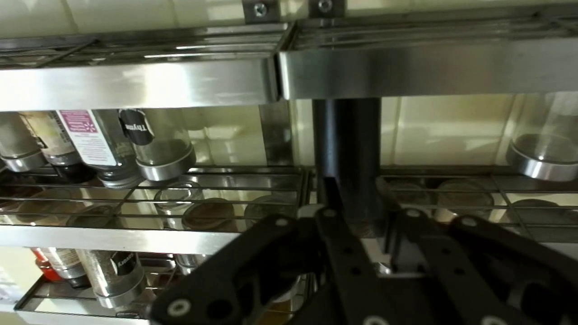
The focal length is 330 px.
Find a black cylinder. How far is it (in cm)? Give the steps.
Location: (346, 118)
Opposite edges: (315, 160), (379, 159)
Apparent size = √((379 − 315)² + (160 − 159)²) = 64 px
Physical size ≈ 3.8 cm
Depth = focal length × physical size / apparent size = 330 × 3.8 / 64 = 19.6 cm
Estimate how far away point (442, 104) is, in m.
0.254
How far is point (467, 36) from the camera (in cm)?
18.1
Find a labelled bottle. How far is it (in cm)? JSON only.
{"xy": [93, 127], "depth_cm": 23.9}
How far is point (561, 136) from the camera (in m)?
0.207
